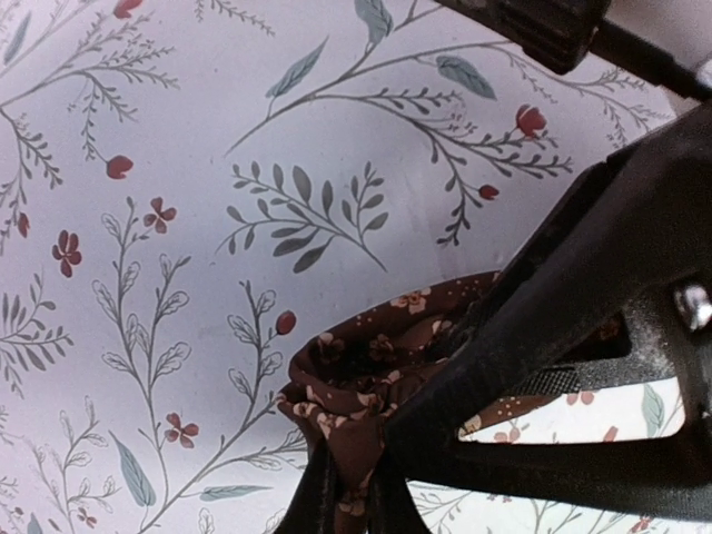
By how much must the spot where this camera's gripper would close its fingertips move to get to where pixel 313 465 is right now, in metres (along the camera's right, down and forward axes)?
(-0.009, -0.006, -0.016)

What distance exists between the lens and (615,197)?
0.144 ft

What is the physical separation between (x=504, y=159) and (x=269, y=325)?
9.2 cm

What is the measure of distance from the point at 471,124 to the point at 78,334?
0.160 m

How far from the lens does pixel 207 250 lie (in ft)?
0.379

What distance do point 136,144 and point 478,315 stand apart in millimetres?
126

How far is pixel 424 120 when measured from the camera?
113mm

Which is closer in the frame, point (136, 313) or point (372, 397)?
point (372, 397)

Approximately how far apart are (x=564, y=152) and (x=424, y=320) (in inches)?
2.95

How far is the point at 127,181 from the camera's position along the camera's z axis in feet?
0.380

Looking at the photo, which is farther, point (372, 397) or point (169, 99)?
point (169, 99)

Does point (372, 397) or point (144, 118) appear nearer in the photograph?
point (372, 397)

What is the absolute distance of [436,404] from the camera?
67mm

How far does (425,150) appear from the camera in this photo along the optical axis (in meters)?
0.113

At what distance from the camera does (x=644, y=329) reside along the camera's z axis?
0.076 metres

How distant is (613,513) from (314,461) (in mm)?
143

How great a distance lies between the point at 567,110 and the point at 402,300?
8.9 cm

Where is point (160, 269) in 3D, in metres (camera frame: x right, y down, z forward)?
(-0.064, 0.003, 0.116)

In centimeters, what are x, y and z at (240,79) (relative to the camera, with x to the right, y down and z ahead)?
(-3.8, -6.1, 11.4)

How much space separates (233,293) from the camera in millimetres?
115

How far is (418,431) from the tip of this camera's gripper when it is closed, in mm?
32

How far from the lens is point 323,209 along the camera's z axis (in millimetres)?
114

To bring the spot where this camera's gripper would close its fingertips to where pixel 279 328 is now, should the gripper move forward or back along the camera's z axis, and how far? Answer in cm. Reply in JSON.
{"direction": "forward", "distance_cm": 2.2}

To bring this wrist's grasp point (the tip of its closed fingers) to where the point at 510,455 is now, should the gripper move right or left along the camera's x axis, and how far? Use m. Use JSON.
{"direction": "right", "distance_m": 0.030}

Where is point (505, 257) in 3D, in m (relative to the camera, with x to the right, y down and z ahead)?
(0.048, -0.001, 0.113)
